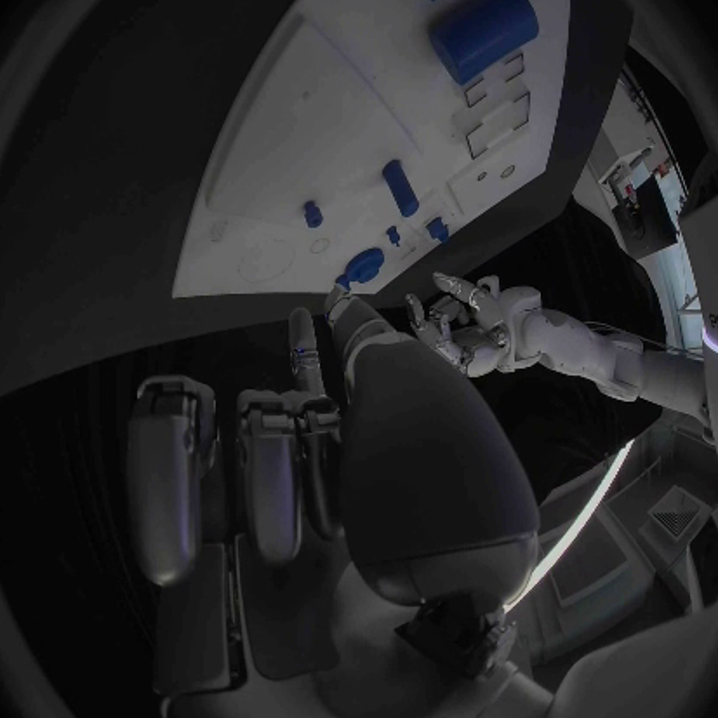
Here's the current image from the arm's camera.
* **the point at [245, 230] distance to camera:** 6.7 in
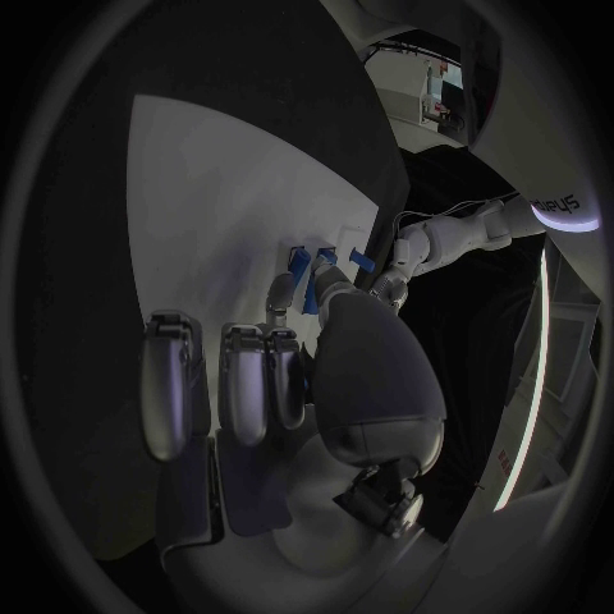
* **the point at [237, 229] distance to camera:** 4.4 in
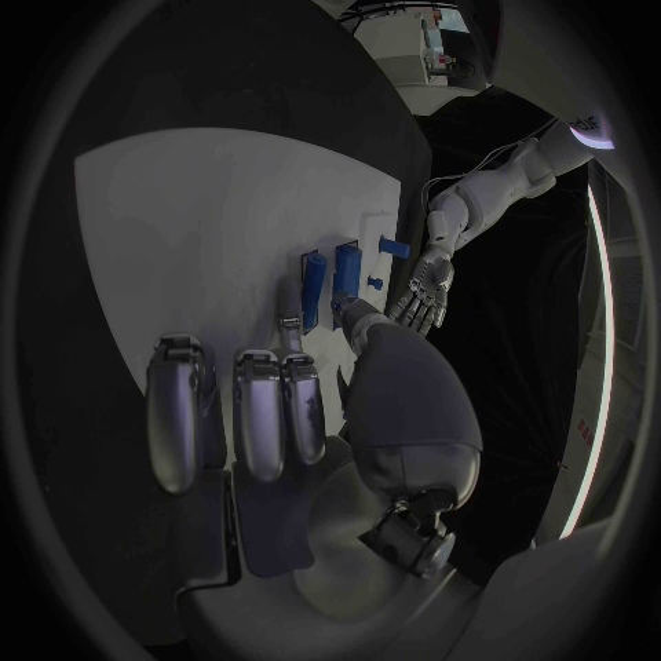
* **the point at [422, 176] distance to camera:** 16.6 in
